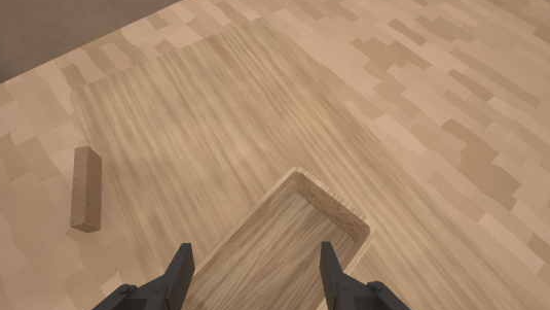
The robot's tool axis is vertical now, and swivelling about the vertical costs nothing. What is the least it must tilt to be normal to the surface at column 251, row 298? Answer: 0°
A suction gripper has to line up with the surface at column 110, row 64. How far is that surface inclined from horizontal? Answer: 0°
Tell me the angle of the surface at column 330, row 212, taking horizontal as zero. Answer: 89°
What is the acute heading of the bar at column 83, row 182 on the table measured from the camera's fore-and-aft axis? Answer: 16°
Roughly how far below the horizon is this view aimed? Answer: 61°
